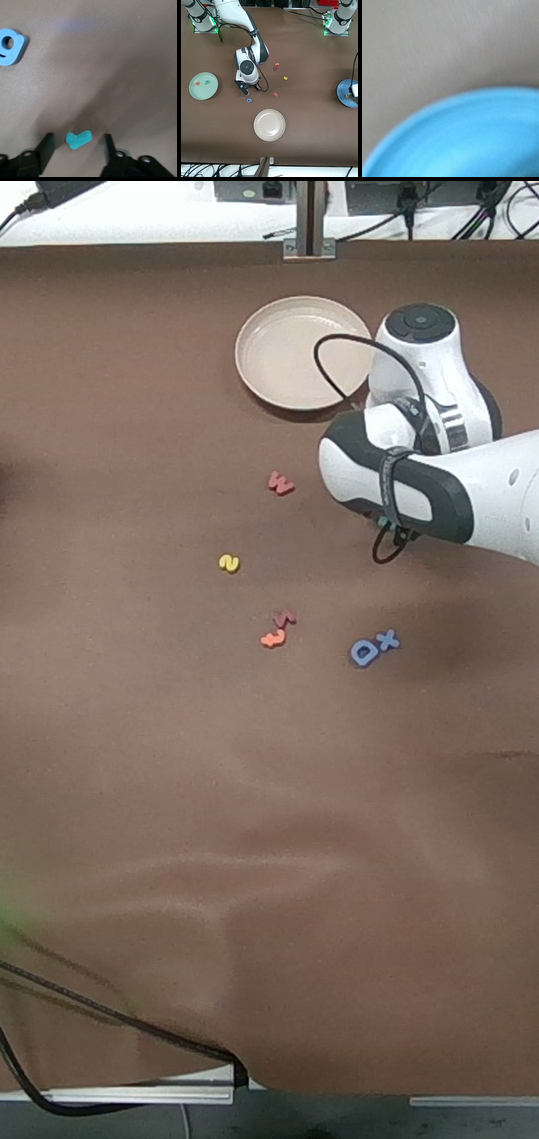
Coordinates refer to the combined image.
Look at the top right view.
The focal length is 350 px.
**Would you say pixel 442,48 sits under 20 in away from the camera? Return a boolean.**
true

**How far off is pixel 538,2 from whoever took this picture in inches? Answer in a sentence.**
The distance from the camera to pixel 538,2 is 7.8 in.

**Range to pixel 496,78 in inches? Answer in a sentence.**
Pixel 496,78 has a depth from the camera of 8.3 in.

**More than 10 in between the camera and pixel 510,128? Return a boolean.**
false

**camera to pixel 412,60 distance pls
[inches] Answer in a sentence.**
Pixel 412,60 sits 8.6 in from the camera.

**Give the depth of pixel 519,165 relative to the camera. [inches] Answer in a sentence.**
Measured from the camera, pixel 519,165 is 8.2 in away.

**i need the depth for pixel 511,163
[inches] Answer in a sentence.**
From where the picture was taken, pixel 511,163 is about 8.2 in away.

